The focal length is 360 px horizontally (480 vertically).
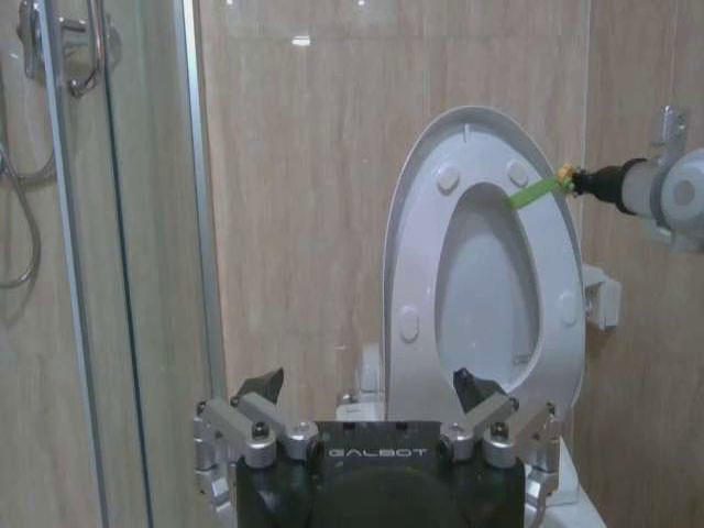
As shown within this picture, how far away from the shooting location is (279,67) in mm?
945

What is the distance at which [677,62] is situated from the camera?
2.505 feet

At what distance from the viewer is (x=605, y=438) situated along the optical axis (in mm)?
1006

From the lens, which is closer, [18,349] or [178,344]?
[178,344]

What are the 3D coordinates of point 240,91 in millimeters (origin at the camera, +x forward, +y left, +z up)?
(946, 296, 354)

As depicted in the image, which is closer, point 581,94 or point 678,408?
point 678,408

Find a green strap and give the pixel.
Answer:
(532, 195)

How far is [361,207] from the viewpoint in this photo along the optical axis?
1001 mm

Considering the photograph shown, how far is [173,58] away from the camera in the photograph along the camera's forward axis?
2.876 ft

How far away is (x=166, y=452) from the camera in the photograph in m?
0.773

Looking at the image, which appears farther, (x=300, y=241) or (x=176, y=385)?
(x=300, y=241)

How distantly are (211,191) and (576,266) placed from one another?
871 millimetres

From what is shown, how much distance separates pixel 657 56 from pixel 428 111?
0.523 metres

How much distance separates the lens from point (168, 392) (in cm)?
78.8

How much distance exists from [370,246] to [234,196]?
386 mm

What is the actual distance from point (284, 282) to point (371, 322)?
26.2cm

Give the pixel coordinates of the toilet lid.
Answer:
(409, 265)

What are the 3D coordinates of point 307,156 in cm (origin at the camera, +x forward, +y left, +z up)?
(97.6, 12.2, 23.2)

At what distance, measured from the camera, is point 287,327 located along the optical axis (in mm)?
1011
